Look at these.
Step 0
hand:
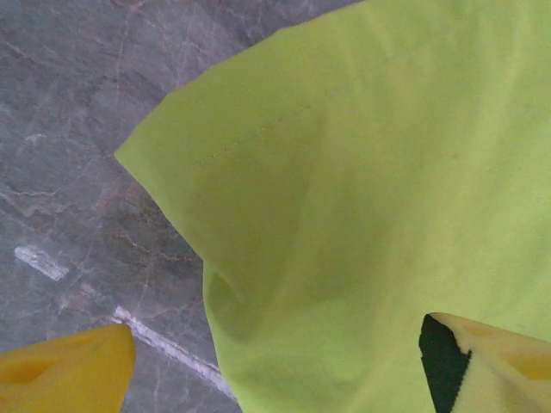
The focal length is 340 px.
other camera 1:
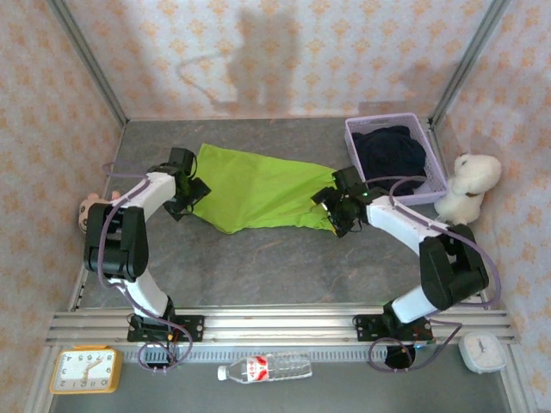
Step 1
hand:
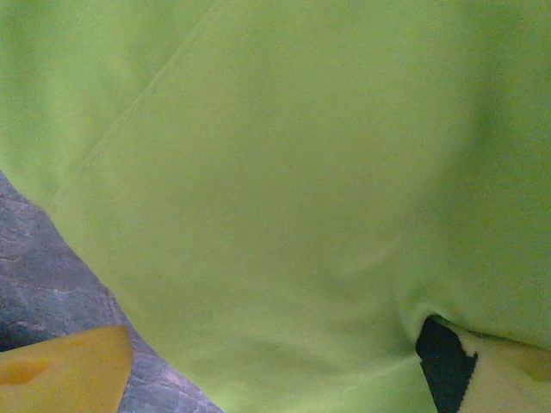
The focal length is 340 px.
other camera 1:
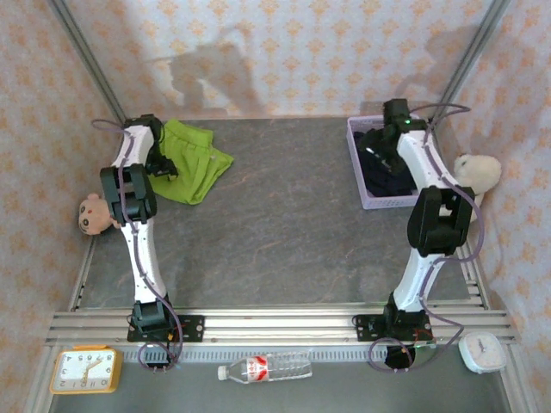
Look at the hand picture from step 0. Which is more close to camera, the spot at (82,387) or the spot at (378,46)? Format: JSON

{"value": "spot at (82,387)"}

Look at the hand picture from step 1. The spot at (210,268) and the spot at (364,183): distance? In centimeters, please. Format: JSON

{"value_cm": 4.8}

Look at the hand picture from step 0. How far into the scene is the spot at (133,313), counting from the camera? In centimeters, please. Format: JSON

{"value_cm": 12.7}

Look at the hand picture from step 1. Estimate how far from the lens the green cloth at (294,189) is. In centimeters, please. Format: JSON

{"value_cm": 8.4}

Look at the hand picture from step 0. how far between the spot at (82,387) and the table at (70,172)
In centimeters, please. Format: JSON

{"value_cm": 7.0}

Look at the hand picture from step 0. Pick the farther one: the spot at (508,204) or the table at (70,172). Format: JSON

{"value": "spot at (508,204)"}

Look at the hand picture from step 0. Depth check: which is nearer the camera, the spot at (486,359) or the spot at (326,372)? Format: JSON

{"value": "spot at (486,359)"}

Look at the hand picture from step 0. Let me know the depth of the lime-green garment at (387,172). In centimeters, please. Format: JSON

{"value_cm": 12.5}

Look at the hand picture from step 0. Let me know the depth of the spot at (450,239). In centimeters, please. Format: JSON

{"value_cm": 13.6}

